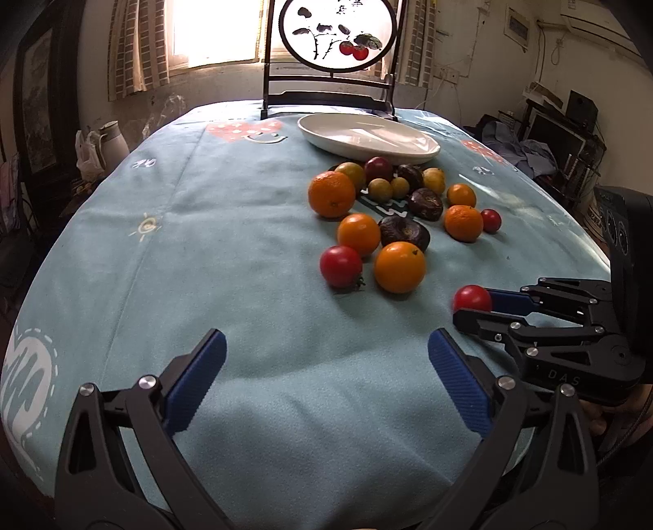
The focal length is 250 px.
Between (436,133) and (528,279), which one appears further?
(436,133)

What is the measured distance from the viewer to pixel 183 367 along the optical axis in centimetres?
7.6

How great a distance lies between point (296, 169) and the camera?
31.5cm

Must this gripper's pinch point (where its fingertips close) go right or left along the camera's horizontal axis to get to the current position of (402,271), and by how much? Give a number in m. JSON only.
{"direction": "right", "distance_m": 0.052}

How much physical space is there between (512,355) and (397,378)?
0.072 m

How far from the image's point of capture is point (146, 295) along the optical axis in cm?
15.4

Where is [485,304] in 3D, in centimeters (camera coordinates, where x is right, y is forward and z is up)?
(11.4, 15.2, -3.3)

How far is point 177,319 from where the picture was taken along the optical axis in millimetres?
146

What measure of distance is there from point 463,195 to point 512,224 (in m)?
0.099

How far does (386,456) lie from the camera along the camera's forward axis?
0.092 metres

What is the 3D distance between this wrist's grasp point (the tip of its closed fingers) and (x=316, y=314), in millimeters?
34

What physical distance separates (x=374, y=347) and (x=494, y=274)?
6.05 inches

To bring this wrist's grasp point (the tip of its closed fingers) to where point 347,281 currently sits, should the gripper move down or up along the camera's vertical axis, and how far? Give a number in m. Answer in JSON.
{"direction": "up", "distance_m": 0.019}

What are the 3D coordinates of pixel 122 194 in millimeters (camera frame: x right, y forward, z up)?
(-269, 240, 84)

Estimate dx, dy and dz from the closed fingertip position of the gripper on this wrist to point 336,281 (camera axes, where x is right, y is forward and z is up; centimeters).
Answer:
(0.7, 4.2, 1.9)

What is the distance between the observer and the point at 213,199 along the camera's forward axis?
25.2cm

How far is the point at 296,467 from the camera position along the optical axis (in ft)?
0.286

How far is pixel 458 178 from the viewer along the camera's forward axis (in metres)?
0.363

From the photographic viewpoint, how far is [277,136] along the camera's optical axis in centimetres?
41.4

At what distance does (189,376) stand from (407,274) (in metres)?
0.143

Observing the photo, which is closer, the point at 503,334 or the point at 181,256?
the point at 503,334

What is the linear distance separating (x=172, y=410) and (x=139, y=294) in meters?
0.136

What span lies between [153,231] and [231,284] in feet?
0.382

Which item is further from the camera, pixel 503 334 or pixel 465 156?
pixel 465 156

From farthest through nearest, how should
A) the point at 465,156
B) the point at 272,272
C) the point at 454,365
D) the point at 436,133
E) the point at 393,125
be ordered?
the point at 436,133
the point at 393,125
the point at 465,156
the point at 272,272
the point at 454,365

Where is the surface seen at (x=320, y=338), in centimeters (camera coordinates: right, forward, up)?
(-0.4, 15.1, -5.0)

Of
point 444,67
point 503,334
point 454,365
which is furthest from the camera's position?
point 444,67
